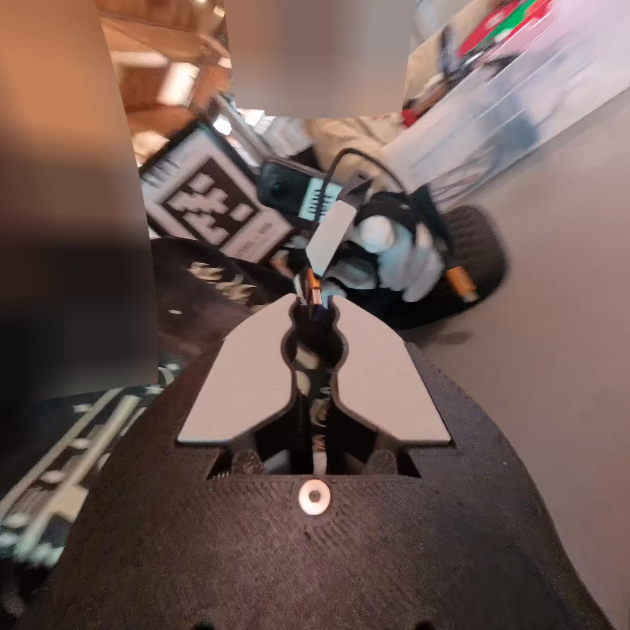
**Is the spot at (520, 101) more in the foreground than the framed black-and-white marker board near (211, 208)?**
yep

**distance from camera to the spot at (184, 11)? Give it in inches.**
approximately 127.7 in

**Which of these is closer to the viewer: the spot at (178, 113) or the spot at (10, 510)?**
the spot at (10, 510)

